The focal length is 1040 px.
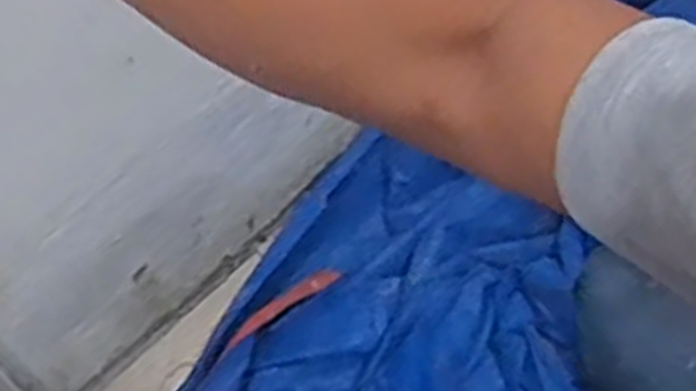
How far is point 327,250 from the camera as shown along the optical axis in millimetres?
1076

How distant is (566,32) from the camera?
34.5cm

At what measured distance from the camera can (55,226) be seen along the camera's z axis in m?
0.85

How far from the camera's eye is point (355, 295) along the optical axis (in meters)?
1.01

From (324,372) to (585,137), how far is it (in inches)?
27.75

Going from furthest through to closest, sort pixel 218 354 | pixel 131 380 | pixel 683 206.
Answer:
pixel 131 380
pixel 218 354
pixel 683 206

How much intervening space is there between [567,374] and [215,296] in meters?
0.37

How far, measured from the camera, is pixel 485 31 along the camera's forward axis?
344mm

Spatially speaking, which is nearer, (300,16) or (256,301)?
(300,16)

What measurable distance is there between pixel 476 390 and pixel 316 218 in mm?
237

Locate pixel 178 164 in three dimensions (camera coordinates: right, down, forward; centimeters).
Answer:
(-14.7, -2.6, 90.8)

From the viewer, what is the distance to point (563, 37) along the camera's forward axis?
1.129ft

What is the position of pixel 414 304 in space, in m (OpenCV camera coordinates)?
(0.063, 0.104, 0.976)

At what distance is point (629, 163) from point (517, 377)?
0.68m

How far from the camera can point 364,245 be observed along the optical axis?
42.06 inches

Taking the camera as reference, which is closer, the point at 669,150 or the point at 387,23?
the point at 669,150

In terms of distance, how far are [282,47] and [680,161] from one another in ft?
0.45

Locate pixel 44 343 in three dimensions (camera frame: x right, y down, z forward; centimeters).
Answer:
(-26.5, 13.0, 92.5)

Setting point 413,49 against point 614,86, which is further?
point 413,49

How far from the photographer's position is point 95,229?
0.88m

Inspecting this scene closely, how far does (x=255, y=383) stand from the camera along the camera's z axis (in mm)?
975

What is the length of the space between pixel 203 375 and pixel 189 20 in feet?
2.03

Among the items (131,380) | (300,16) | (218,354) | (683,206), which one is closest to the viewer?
(683,206)
